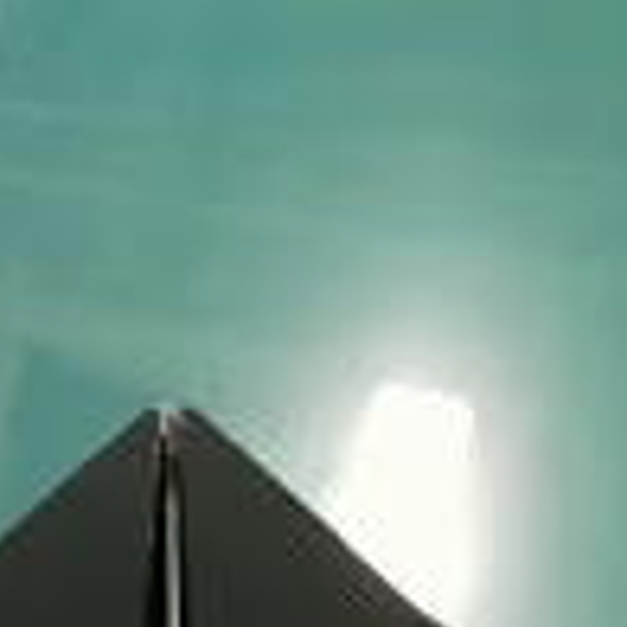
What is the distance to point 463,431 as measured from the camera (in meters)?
0.435

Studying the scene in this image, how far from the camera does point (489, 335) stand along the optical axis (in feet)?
1.433

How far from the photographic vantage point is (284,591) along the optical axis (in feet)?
0.395

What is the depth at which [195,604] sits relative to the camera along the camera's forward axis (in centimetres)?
12.6

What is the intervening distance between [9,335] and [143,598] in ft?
1.259

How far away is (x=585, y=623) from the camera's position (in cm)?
41.5

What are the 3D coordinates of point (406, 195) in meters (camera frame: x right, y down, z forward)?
(0.028, -0.036, 0.453)

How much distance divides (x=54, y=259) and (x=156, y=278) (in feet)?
0.135

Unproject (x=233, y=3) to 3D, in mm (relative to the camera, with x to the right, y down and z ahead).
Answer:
(-26, -103, 486)

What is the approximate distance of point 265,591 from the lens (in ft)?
0.395

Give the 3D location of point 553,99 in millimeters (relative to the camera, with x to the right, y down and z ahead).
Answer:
(69, -63, 440)

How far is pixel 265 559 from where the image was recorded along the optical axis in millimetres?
127

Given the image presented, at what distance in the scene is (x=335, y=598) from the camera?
0.120 meters

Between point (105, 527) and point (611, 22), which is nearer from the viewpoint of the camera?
point (105, 527)

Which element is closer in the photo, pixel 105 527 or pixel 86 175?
pixel 105 527

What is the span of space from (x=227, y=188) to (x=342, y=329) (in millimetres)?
62

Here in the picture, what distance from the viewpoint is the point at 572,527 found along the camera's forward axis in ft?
1.377

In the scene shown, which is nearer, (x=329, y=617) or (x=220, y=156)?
(x=329, y=617)

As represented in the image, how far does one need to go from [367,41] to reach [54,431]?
0.541 ft
